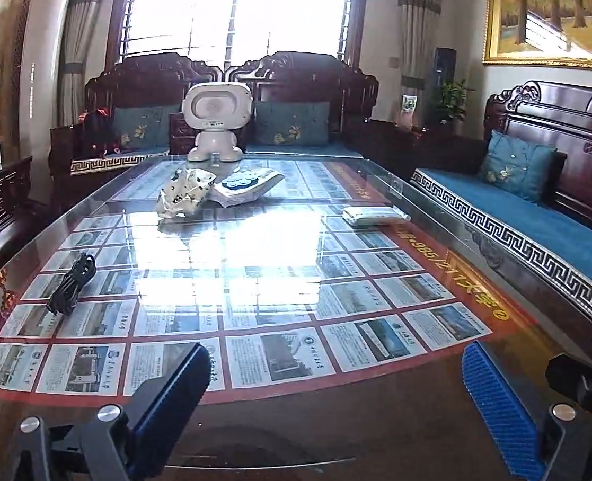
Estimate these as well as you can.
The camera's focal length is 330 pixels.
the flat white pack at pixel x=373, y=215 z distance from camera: 63.2 cm.
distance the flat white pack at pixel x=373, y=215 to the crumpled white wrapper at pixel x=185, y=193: 37.9 cm.
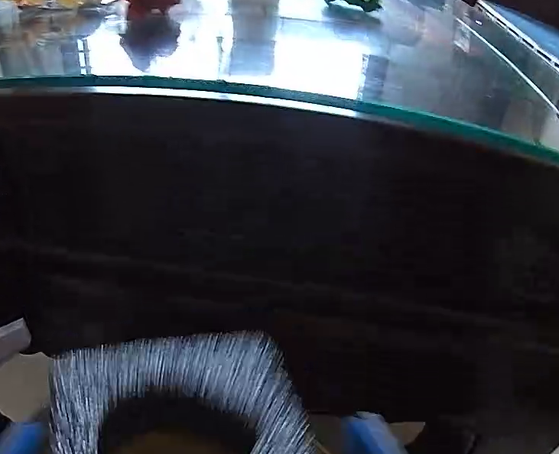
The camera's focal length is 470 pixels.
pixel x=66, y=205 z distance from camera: 29.4 cm.
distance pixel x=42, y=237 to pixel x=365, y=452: 29.4 cm.
